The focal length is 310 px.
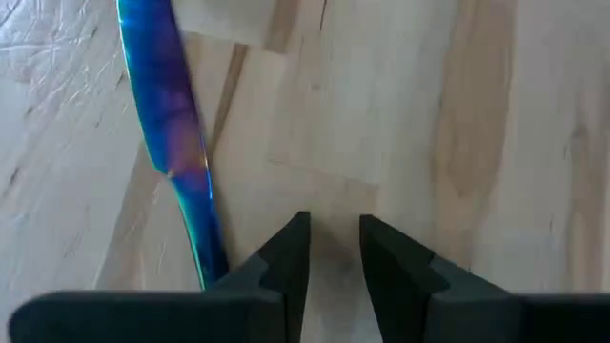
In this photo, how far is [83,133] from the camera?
11.6 cm

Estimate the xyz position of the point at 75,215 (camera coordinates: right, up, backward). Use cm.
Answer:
(-8.5, -1.5, -11.2)

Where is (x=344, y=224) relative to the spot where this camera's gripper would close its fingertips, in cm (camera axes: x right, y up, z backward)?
(0.4, 0.0, -1.0)

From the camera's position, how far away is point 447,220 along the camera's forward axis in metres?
0.123

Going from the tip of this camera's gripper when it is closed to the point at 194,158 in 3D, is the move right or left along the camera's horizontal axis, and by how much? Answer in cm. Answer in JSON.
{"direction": "left", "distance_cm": 5.3}

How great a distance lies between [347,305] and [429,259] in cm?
5.5

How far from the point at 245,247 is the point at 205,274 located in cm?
1.7

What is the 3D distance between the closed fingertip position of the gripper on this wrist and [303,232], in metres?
0.024

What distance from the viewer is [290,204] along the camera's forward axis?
118mm

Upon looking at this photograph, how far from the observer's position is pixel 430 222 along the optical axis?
0.122 m

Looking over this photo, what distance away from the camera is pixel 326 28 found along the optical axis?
128 mm

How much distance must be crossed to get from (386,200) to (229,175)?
6.2cm

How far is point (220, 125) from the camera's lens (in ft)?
0.393

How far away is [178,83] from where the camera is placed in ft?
0.392

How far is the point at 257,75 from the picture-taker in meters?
0.123

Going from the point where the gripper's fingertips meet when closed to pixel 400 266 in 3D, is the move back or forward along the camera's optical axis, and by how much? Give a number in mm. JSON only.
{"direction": "back", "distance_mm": 39}

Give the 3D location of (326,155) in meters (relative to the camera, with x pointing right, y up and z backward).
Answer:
(0.008, 0.007, -0.122)

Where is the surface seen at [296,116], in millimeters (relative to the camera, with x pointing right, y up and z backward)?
(-4, 23, -123)

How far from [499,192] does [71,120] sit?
0.172 m

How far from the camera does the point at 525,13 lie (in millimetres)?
138

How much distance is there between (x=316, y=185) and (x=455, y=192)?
0.056 metres

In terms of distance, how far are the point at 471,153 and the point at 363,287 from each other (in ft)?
0.229
